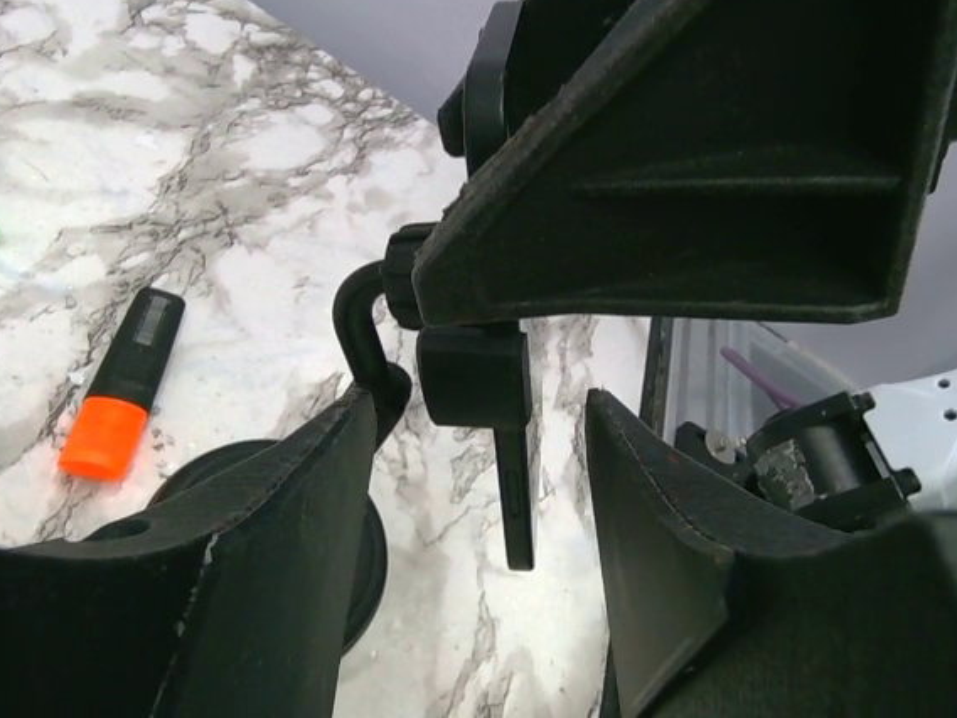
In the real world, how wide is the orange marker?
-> 3 cm
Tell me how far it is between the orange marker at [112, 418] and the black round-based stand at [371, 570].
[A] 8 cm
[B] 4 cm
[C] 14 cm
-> [C]
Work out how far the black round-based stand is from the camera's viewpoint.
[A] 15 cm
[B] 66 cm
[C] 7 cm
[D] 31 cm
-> [D]
